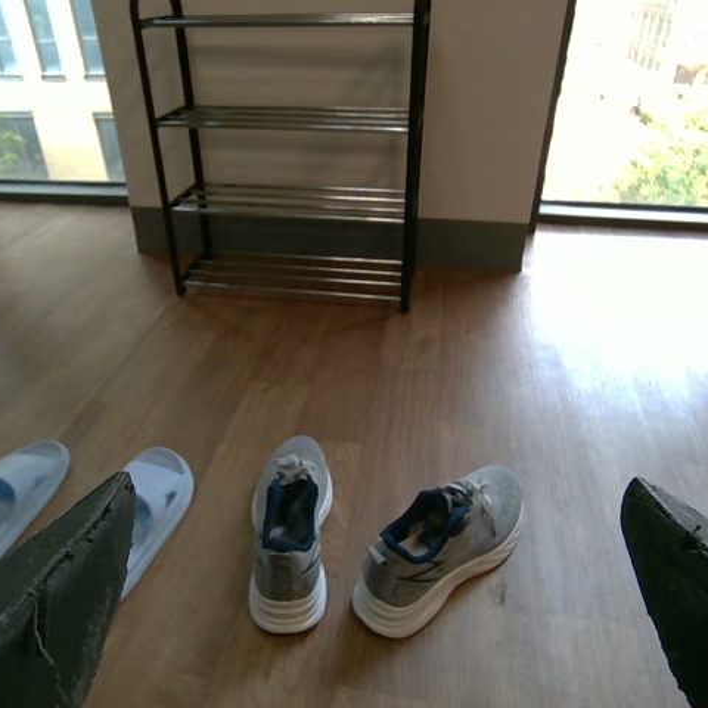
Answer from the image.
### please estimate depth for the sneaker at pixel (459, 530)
61.2 centimeters, roughly.

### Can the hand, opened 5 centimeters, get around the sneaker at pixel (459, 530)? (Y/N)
N

